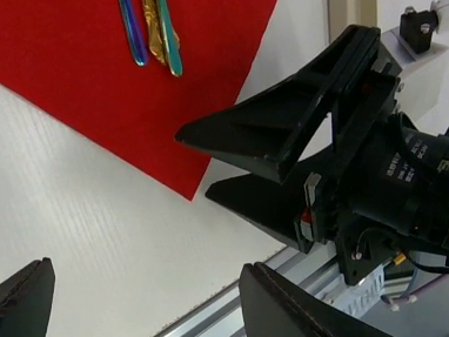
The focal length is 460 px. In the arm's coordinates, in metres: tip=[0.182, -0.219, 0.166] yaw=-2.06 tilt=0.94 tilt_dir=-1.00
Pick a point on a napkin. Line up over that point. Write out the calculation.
Napkin: pixel (98, 72)
Spot straight below the gripper: (3, 225)
Gap right in the picture: about 0.061 m
Gap up in the picture: about 0.096 m
Picture right, in the arm's axes = (cos(yaw), sin(yaw)) = (cos(-2.06), sin(-2.06)) = (-0.470, -0.883)
Picture up, in the arm's axes = (-sin(yaw), cos(yaw)) = (0.883, -0.470)
Move = gap right * picture right + gap up * picture up = 0.061 * (-0.470, -0.883) + 0.096 * (0.883, -0.470) = (0.056, -0.099) m
Goal = tip + move = (0.182, -0.219) + (0.056, -0.099) = (0.238, -0.318) m
Distance to move = sqrt(0.056^2 + (-0.099)^2) = 0.114 m
Already lined up (within 0.02 m)? 0.114 >= 0.02, so no
